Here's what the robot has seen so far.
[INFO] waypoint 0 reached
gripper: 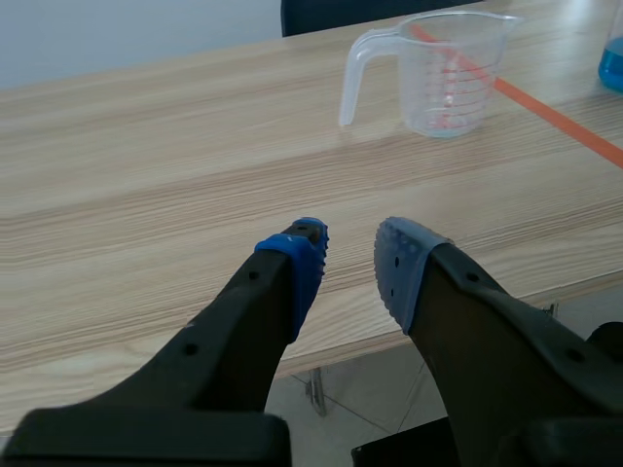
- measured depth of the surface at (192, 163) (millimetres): 369
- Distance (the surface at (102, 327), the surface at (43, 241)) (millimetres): 121
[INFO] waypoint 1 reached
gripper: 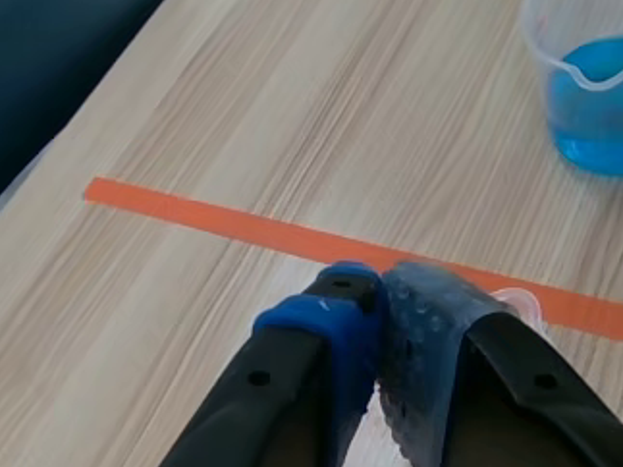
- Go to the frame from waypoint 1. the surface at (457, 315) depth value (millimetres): 103
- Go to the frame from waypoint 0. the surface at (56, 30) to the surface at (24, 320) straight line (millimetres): 787
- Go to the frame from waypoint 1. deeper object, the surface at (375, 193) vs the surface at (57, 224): surface at (57, 224)
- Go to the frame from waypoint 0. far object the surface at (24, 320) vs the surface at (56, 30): surface at (56, 30)
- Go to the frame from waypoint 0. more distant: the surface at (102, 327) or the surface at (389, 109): surface at (389, 109)
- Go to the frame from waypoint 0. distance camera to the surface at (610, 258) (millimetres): 231
